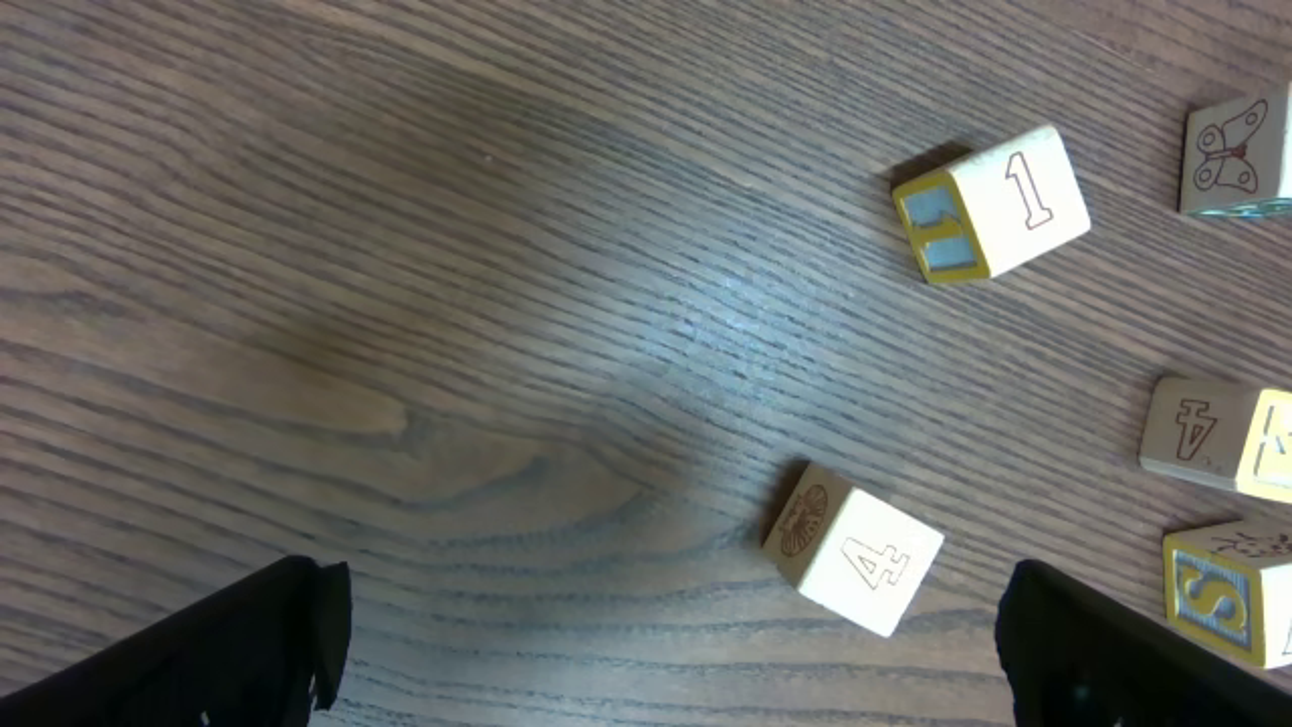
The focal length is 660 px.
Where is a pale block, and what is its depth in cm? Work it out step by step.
Location: (850, 548)
Edges: (782, 514), (916, 589)
Span in pixels = √((916 - 782)² + (589 - 514)²) = 154 px
True span ≈ 3.8 cm
Depth = focal length × true span / span in pixels = 660 × 3.8 / 154 = 16.3 cm
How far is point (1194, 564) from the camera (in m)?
0.20
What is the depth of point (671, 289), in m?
0.18
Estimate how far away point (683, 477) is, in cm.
18.6
